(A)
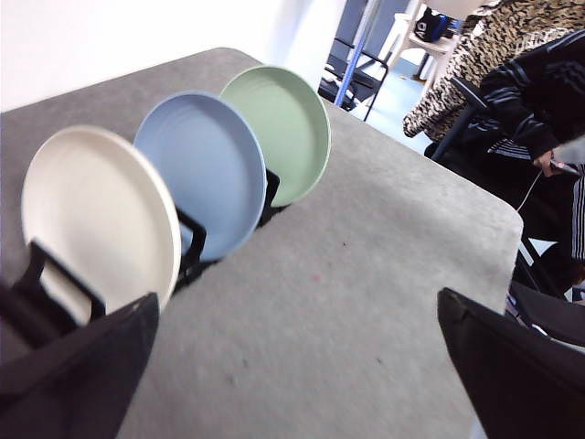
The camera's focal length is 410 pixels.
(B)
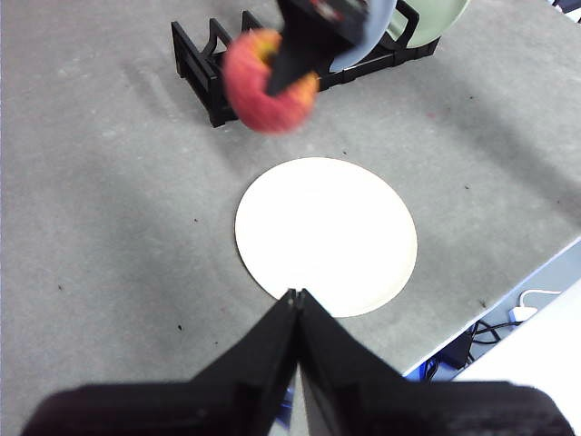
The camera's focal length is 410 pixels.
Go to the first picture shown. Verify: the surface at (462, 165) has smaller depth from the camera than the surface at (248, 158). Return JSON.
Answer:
{"value": false}
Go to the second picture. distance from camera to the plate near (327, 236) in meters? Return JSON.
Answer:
{"value_m": 0.470}
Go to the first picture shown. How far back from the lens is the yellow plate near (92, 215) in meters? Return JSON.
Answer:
{"value_m": 0.459}
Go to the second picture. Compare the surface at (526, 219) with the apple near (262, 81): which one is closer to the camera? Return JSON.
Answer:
{"value": "apple near (262, 81)"}
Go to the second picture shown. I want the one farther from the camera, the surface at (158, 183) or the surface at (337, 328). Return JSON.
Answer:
{"value": "surface at (158, 183)"}
